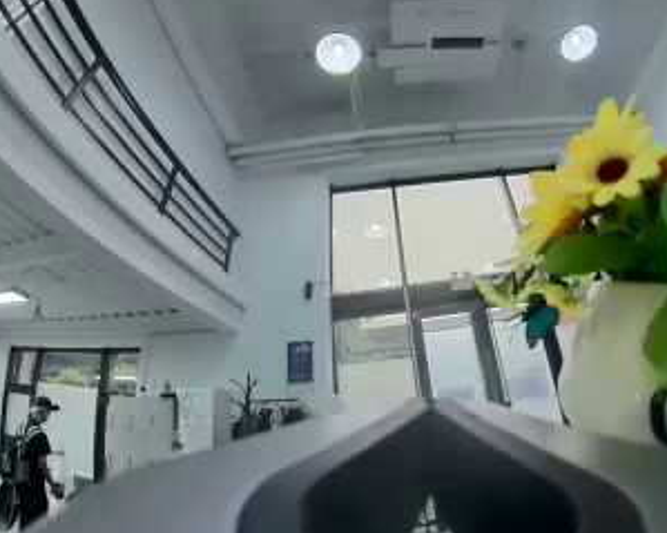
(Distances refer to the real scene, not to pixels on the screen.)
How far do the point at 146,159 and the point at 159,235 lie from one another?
86.6 cm

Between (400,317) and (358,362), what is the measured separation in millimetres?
731

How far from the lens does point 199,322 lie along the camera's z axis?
13.669 feet

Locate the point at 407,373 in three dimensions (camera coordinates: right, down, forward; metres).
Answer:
(0.799, 1.246, 3.750)

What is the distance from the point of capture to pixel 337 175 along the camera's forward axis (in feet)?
15.971

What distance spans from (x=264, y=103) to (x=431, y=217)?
3169 mm

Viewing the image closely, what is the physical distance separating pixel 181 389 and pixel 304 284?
1777mm

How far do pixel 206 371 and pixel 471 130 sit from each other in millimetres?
4539

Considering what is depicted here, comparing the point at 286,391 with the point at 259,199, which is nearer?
the point at 286,391

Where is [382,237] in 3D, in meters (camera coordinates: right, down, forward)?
(0.652, -0.392, 4.543)

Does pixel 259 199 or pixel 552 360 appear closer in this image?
pixel 552 360

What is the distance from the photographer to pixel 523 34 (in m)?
3.530

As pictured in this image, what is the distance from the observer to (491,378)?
3432mm

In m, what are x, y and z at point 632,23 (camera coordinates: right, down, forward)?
(4.037, -3.569, 2.811)

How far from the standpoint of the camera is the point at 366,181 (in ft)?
16.265

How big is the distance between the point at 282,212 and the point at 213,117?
1.615 m

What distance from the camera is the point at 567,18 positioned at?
10.323 feet

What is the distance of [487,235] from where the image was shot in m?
4.153

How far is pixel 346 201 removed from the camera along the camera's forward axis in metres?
4.960

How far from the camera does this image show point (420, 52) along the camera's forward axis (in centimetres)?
354.7
